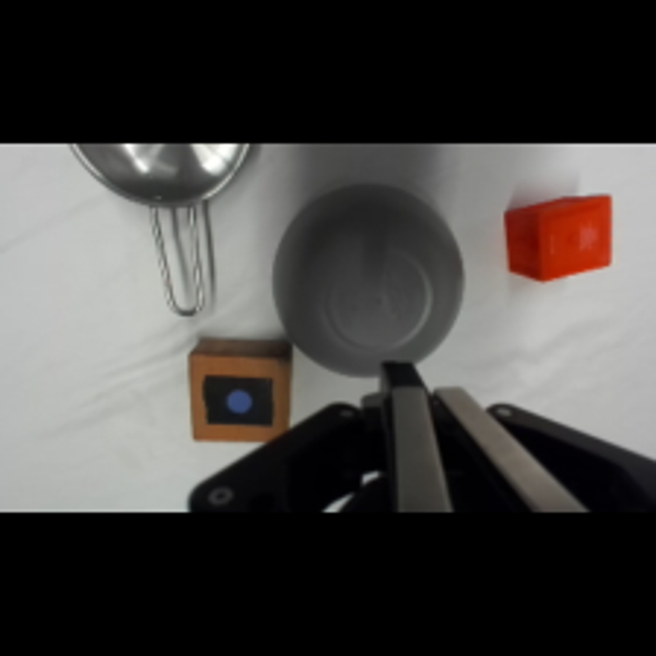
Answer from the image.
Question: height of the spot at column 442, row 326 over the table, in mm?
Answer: around 55mm

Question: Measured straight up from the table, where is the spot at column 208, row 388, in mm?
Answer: around 37mm

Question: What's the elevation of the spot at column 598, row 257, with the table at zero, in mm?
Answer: around 53mm

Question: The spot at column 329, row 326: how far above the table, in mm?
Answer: around 61mm

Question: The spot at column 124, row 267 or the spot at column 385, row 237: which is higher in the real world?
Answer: the spot at column 385, row 237

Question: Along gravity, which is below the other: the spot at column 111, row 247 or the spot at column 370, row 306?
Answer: the spot at column 111, row 247

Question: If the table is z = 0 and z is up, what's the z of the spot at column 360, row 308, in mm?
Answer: around 64mm

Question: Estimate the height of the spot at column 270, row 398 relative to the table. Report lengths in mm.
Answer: around 37mm

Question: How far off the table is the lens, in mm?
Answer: around 337mm

